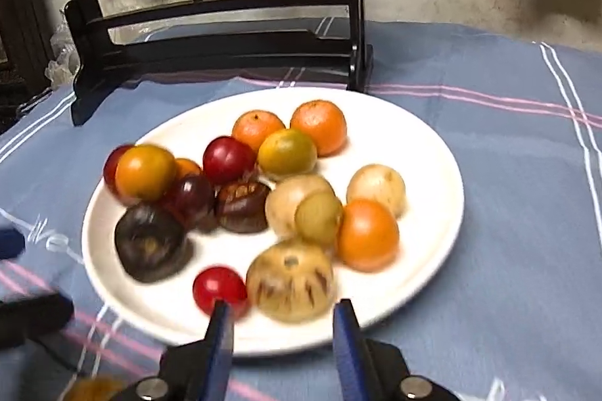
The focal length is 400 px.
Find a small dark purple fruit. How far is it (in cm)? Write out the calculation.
Position in the image: (241, 200)
Edge pixels: (242, 233), (244, 181)
Size in the image = √((244 - 242)² + (233 - 181)²) = 52 px
True size ≈ 3.5 cm
Depth = focal length × true size / size in the image = 400 × 3.5 / 52 = 26.9 cm
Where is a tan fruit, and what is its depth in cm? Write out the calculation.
Position in the image: (288, 194)
Edge pixels: (270, 227), (318, 175)
Size in the image = √((318 - 270)² + (227 - 175)²) = 71 px
True size ≈ 4.3 cm
Depth = focal length × true size / size in the image = 400 × 4.3 / 71 = 24.2 cm
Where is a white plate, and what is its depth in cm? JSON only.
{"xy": [390, 135], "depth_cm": 30.3}
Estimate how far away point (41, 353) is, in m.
0.218
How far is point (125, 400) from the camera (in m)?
0.071
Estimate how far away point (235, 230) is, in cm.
26.4
